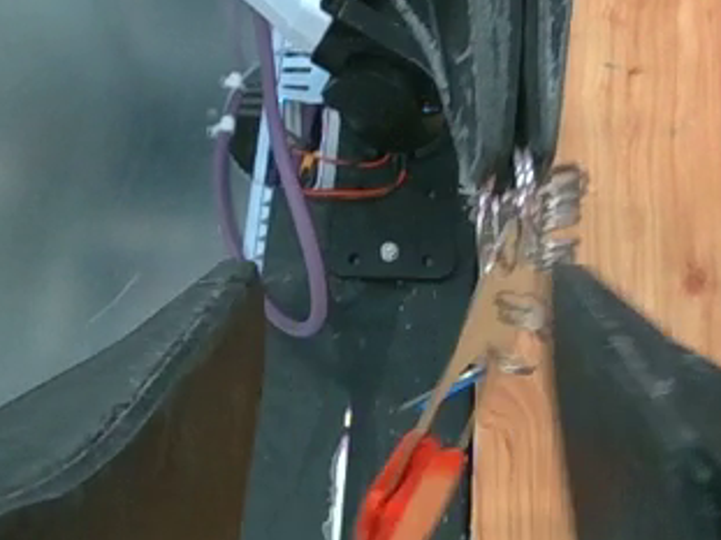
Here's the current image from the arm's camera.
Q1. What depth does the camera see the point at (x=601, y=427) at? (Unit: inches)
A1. 4.2in

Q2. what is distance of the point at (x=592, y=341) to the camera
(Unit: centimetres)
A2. 11.1cm

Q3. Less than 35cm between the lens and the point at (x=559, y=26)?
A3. yes

